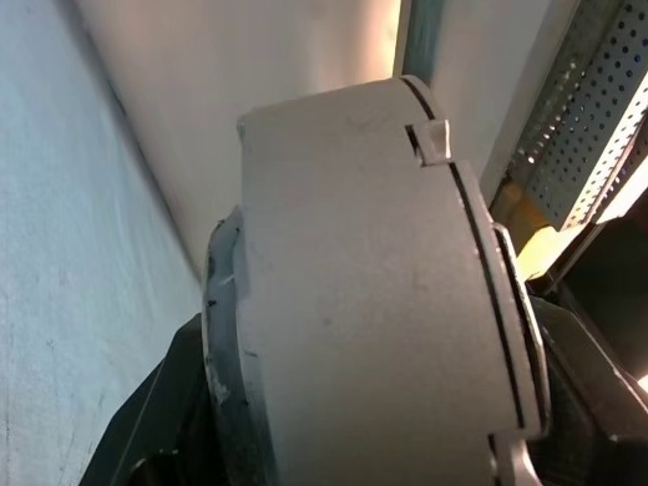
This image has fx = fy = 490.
> What distance is the point at (502, 303) from the camera at? Report lengths in millimetres.
65 millimetres.
> How much further from the camera does the point at (13, 309) appear to be than the point at (501, 360)? Report lengths in millimetres.
167 millimetres.
> Depth of the point at (256, 423) from the viewer? Report lengths in millimetres.
66 millimetres.
> Let me know whether the point at (257, 460) is farther from the camera than 40 millimetres. Write 1 for yes and 0 for no.
1
> depth from camera for the point at (381, 481)
Report lengths in millimetres.
61 millimetres.
> What's the camera's distance to the point at (546, 462)? Report lengths in millimetres.
70 millimetres.
> Estimate, in the real 3D scene, the distance from the point at (257, 460) to the point at (13, 309). Report lengths in millimetres.
215 millimetres.
